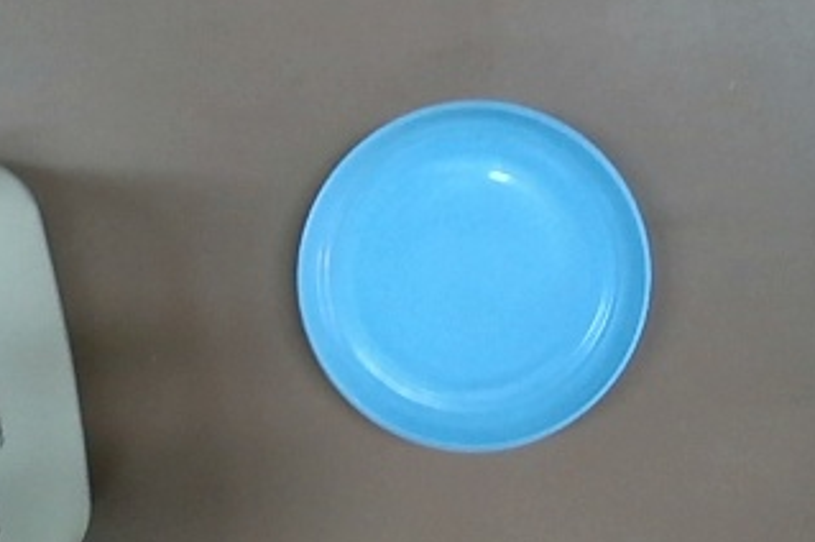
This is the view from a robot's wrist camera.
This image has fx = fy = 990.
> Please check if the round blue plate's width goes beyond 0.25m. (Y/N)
N
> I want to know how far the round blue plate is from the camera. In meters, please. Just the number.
0.575
